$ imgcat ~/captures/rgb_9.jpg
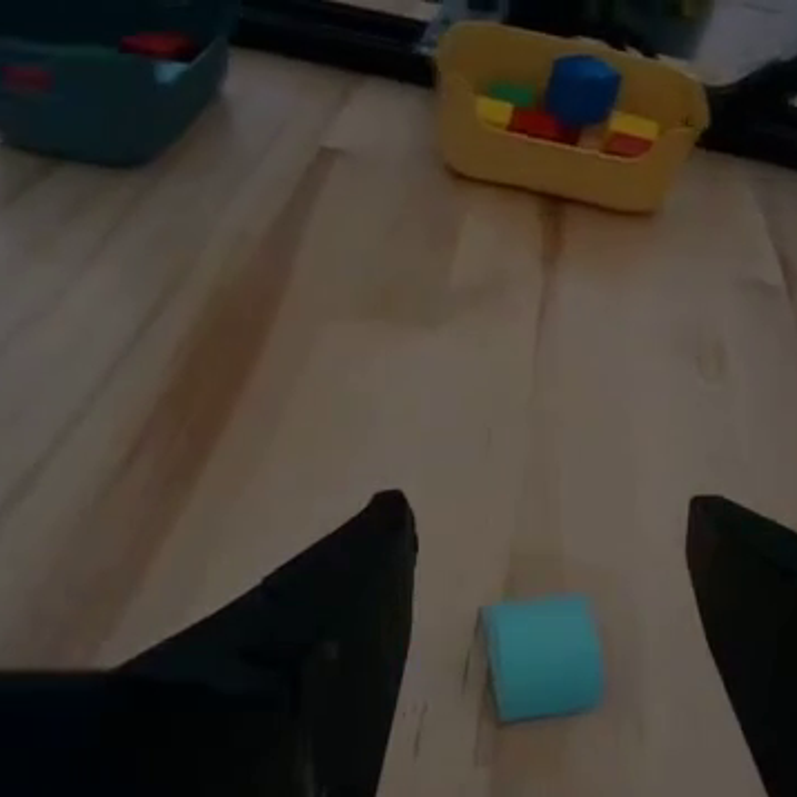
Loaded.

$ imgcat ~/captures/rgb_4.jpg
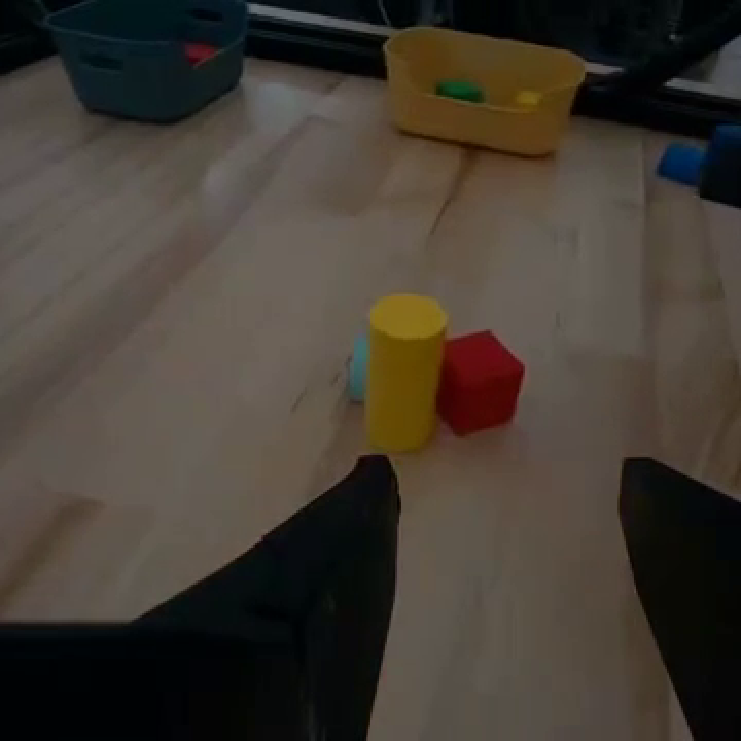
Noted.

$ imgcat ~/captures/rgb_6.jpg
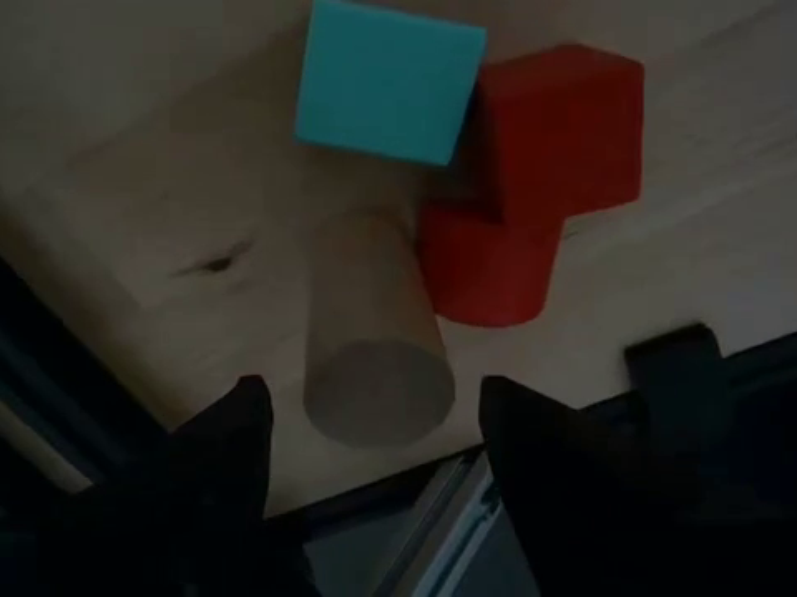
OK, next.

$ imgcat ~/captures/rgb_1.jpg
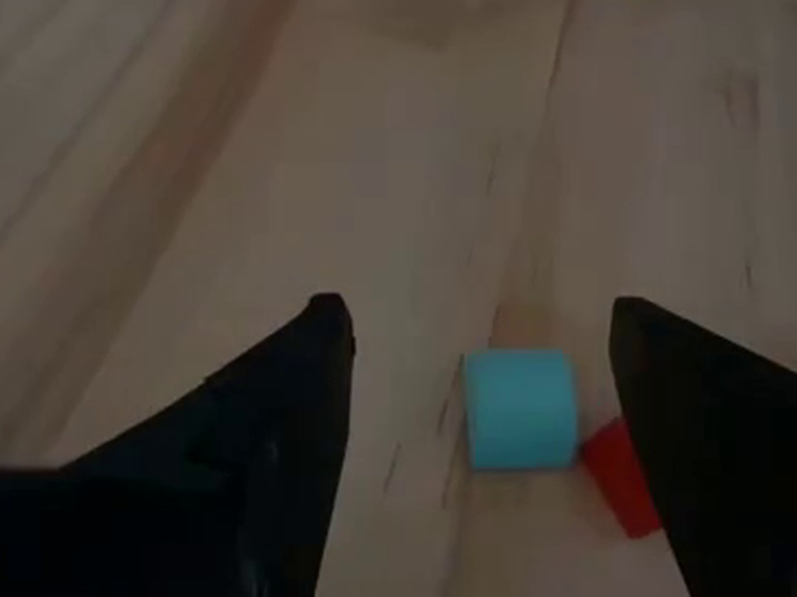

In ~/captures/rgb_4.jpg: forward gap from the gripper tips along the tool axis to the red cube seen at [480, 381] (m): 0.16
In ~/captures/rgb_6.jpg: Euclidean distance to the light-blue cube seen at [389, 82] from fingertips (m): 0.06
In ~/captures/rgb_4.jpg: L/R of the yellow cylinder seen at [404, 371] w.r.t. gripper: left
